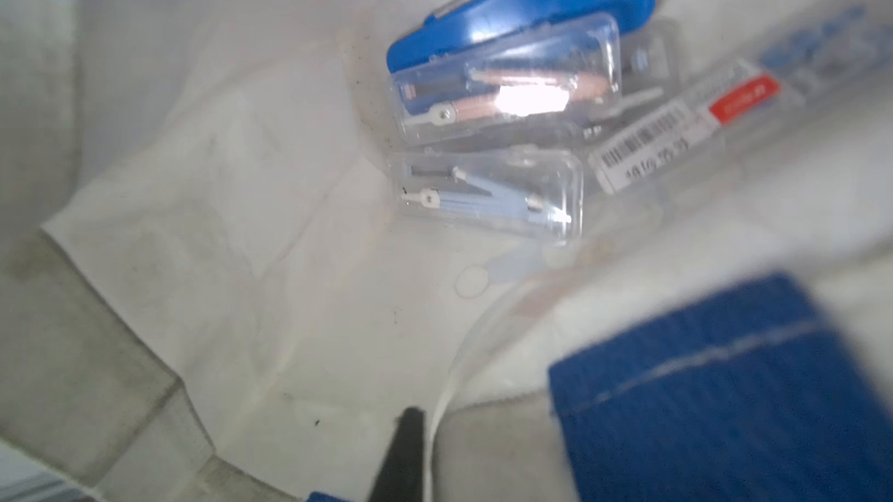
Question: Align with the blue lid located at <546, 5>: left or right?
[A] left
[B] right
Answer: [B]

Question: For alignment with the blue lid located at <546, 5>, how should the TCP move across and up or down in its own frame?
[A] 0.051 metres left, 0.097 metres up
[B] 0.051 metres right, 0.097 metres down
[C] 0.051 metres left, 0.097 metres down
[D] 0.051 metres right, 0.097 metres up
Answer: [D]

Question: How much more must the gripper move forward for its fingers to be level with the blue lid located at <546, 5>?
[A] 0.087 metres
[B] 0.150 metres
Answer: [B]

